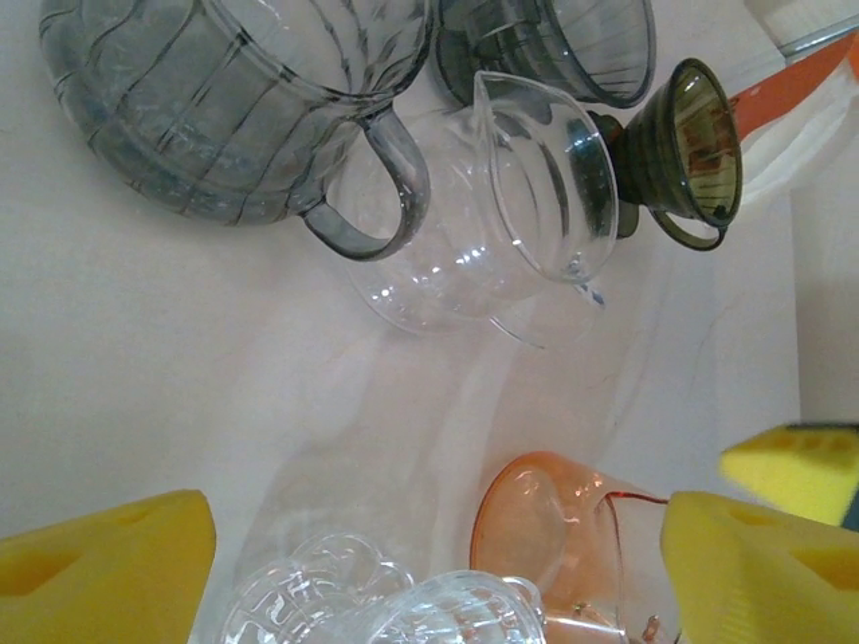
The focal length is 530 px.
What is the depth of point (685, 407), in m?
0.46
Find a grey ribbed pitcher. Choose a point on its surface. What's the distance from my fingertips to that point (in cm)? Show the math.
Where the fingertips would meet: pixel (439, 517), depth ≈ 9.4 cm
Grey ribbed pitcher: pixel (224, 106), depth ≈ 14.5 cm
Forward = object depth - fingertip depth = 14.5 - 9.4 = 5.1 cm
Right of the fingertips ≈ -5.8 cm
Down from the fingertips ≈ -9.4 cm
Total distance = √(forward² + right² + down²) = √(5.1² + (-5.8)² + (-9.4)²) = 12.2 cm
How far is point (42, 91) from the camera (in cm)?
17.4
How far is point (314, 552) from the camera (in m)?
0.22
